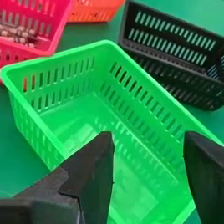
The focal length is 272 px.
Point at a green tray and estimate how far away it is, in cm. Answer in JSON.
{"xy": [121, 120], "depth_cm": 28.0}
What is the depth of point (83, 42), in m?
0.341
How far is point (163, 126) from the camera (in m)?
0.252
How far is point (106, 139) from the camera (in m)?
0.097
